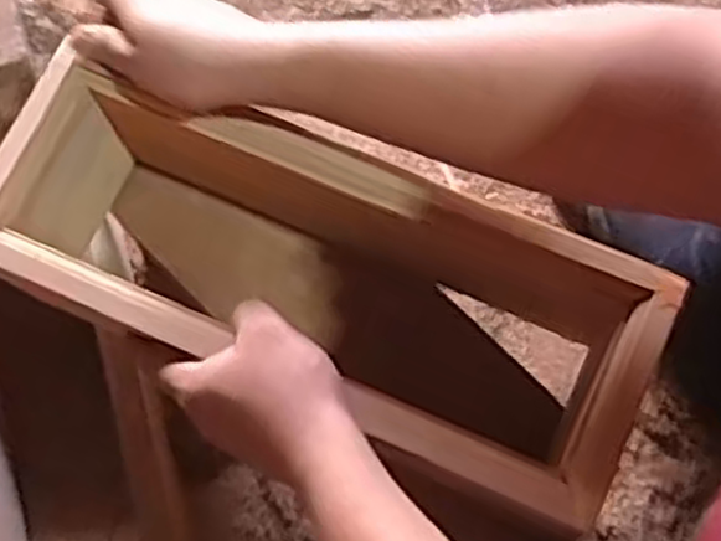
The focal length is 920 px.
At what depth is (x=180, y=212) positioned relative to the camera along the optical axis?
2.191 feet

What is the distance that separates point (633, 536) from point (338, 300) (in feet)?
1.034

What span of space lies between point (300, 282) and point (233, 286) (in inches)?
1.97

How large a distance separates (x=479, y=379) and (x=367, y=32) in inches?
9.94

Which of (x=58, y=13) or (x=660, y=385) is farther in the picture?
(x=58, y=13)

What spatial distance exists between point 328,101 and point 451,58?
0.071 metres

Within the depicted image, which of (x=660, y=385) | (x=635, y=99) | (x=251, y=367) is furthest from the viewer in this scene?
(x=660, y=385)

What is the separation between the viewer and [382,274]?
2.071ft

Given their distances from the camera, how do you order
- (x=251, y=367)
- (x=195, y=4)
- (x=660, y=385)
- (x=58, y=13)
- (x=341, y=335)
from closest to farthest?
1. (x=251, y=367)
2. (x=195, y=4)
3. (x=341, y=335)
4. (x=660, y=385)
5. (x=58, y=13)

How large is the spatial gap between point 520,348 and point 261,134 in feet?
1.114

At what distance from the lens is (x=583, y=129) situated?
44.0cm

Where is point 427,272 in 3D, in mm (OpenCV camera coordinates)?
(46, 1, 628)

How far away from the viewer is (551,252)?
1.689 feet

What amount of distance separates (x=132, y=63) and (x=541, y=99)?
0.781 ft

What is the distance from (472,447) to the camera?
0.484 metres

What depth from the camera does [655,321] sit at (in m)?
0.496

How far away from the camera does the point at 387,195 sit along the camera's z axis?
53.3cm

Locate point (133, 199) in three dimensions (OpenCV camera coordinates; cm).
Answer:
(-16.7, -5.3, 67.2)

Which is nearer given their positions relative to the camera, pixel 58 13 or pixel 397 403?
pixel 397 403

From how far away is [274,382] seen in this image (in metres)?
0.465

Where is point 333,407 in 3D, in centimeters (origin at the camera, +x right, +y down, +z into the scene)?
(-1.4, 6.9, 46.0)

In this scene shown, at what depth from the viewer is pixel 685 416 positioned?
2.415 feet

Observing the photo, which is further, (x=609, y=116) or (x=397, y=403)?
(x=397, y=403)
